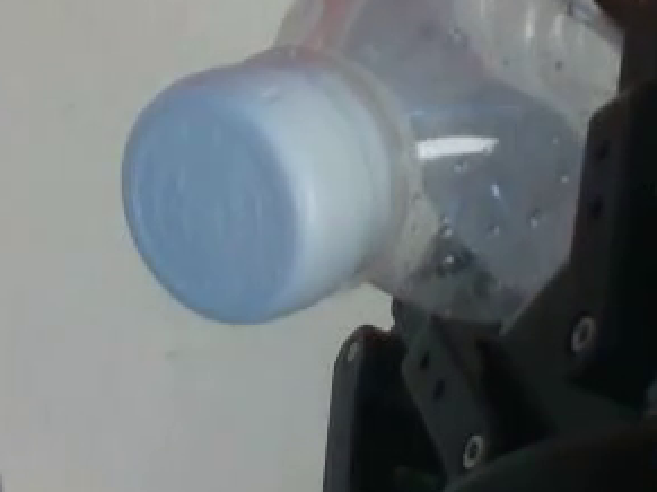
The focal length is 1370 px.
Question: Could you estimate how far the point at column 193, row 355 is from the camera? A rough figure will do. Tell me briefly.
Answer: It's roughly 695 millimeters from the lens.

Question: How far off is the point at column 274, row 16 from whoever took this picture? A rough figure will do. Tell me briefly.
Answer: Around 586 millimeters.

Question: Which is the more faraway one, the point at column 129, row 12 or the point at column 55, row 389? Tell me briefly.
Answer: The point at column 55, row 389, by depth.

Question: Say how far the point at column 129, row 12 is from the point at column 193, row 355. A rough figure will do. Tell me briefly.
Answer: roughly 206 millimeters

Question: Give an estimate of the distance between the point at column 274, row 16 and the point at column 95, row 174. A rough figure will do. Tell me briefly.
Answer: Roughly 103 millimeters in a straight line.

